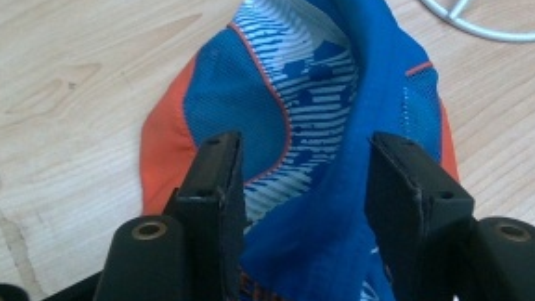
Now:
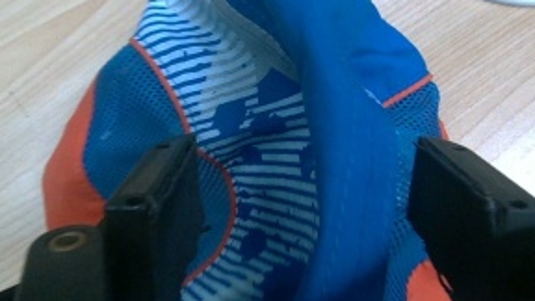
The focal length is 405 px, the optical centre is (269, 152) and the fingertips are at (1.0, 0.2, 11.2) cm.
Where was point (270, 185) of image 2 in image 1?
[317, 119]
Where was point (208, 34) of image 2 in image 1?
[280, 24]
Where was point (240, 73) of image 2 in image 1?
[301, 46]
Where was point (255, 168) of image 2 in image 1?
[307, 108]
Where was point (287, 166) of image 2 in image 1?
[330, 103]
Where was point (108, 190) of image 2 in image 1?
[198, 127]
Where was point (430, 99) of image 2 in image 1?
[431, 76]
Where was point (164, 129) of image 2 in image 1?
[247, 76]
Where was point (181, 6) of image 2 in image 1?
[263, 8]
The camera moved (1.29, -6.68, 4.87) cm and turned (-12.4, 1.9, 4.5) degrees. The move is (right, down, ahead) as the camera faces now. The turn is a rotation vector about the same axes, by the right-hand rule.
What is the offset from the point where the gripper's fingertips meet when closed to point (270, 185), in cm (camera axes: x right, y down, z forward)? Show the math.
Same point in image 1: (317, 119)
Lens distortion: small
Without the rotation = (317, 119) rotated by (12.4, -1.9, -4.5) degrees = (299, 25)
Shift in y = 25 - 185 = -160 px
Pixels from centre = 25 - 152 = -127 px
Depth = (focal length * move down - pixels from centre * move ahead) / shift = (405 * (-6.68) - (-127) * 4.87) / (-160) = (-2705.4 - (-618.49)) / (-160) = -2086.91 / (-160) = 13.0 cm
Right of the camera = (x - centre x) * depth / focal length = (270 - 269) * 13.0 / 405 = 0.0 cm
Down from the camera = (y - centre y) * depth / focal length = (185 - 152) * 13.0 / 405 = 1.1 cm
From the fingertips = (right, down, depth) - fingertips = (0.0, 1.1, 13.0) - (1.0, 0.2, 11.2) = (-1.0, 0.9, 1.8) cm
Between the fingers? no
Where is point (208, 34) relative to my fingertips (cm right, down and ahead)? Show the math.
Same point in image 1: (280, 24)
Lens distortion: small
Without the rotation = (280, 24) rotated by (12.4, -1.9, -4.5) degrees = (252, -81)
Shift in y = -81 - 34 = -115 px
Pixels from centre = -81 - 152 = -233 px
Depth = (focal length * move down - pixels from centre * move ahead) / shift = (405 * (-6.68) - (-233) * 4.87) / (-115) = (-2705.4 - (-1134.71)) / (-115) = -1570.69 / (-115) = 13.7 cm
Right of the camera = (x - centre x) * depth / focal length = (208 - 269) * 13.7 / 405 = -2.1 cm
Down from the camera = (y - centre y) * depth / focal length = (34 - 152) * 13.7 / 405 = -4.0 cm
From the fingertips = (right, down, depth) - fingertips = (-2.1, -4.0, 13.7) - (1.0, 0.2, 11.2) = (-3.1, -4.2, 2.5) cm
Between the fingers? no
